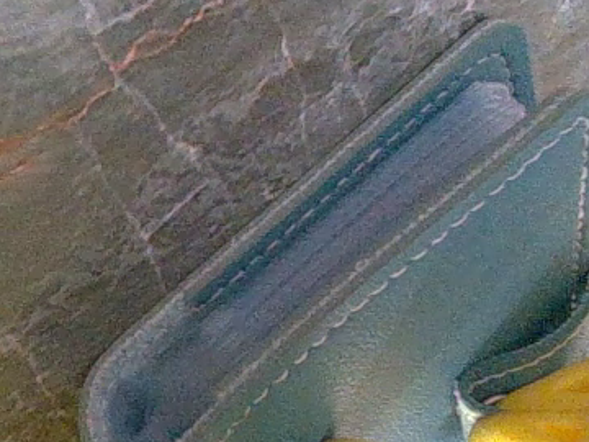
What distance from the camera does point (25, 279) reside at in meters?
0.07

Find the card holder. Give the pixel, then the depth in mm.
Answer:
(364, 277), 74 mm

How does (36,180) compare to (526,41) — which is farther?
(526,41)

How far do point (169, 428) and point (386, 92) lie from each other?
0.05m

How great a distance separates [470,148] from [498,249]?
14 mm

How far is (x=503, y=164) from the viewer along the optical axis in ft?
0.26

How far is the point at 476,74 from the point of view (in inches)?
3.61

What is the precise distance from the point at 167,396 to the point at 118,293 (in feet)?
0.04

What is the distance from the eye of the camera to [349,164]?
0.277 ft

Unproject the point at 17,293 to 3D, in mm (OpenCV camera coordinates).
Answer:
(-29, 8, 65)

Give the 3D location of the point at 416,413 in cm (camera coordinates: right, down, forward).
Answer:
(1.8, 2.9, 9.8)

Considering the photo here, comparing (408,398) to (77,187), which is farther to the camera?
(408,398)

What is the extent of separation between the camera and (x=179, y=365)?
76 mm

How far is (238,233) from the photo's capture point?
0.08 metres

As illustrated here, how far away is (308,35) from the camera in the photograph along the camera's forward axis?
73 mm

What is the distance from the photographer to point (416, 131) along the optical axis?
89mm

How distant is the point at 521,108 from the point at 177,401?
60 mm
